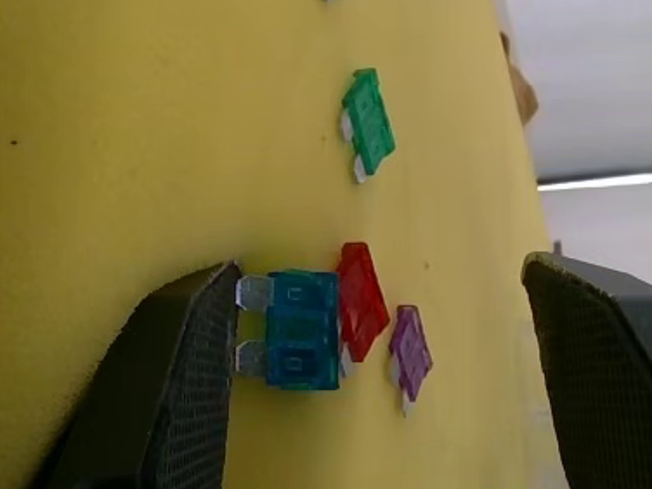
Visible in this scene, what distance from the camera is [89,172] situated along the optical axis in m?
0.070

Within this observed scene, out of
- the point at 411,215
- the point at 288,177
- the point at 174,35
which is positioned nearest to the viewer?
the point at 174,35

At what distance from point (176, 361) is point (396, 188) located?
0.124 meters

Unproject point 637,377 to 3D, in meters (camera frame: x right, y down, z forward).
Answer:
(0.030, 0.013, 0.066)

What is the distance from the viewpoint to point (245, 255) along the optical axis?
4.01 inches

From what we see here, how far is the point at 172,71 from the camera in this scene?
0.085 m

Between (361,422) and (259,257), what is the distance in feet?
0.160

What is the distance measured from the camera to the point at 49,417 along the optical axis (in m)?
0.064

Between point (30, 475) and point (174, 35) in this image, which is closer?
point (30, 475)

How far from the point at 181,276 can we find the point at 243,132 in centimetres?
2.8

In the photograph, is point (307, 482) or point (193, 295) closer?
point (193, 295)

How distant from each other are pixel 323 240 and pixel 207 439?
6.1 cm

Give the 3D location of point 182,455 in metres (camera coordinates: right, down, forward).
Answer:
(-0.014, 0.020, 0.065)

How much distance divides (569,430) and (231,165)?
5.7cm

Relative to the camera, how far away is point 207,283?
0.081 meters

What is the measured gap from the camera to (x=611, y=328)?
7.1cm

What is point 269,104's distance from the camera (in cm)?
11.2

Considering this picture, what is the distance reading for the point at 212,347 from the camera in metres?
0.076

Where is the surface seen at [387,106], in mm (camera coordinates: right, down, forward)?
(16, -36, 180)

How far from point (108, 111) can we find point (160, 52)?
0.013 metres

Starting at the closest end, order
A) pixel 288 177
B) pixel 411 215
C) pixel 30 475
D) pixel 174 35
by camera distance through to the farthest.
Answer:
pixel 30 475 → pixel 174 35 → pixel 288 177 → pixel 411 215

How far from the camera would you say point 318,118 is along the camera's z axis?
132 millimetres
